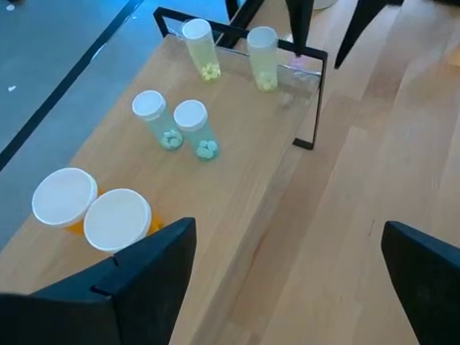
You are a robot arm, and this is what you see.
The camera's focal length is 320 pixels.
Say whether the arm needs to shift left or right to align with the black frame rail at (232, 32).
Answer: left
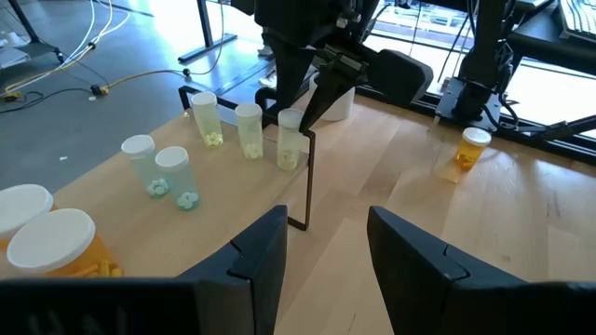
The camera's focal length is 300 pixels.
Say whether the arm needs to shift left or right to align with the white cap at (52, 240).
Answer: left
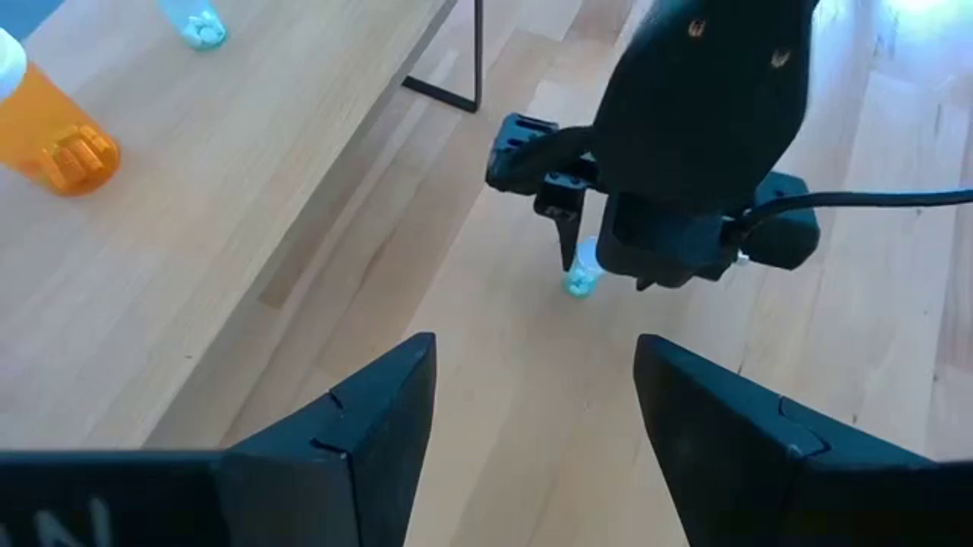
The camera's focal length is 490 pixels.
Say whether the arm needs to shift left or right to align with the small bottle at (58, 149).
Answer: left
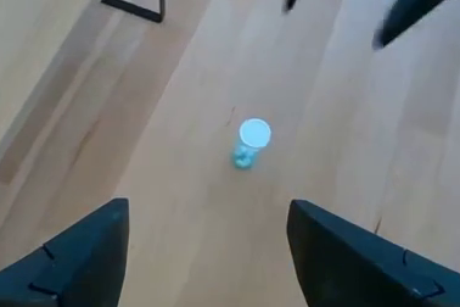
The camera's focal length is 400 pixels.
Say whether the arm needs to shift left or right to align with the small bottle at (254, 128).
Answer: right
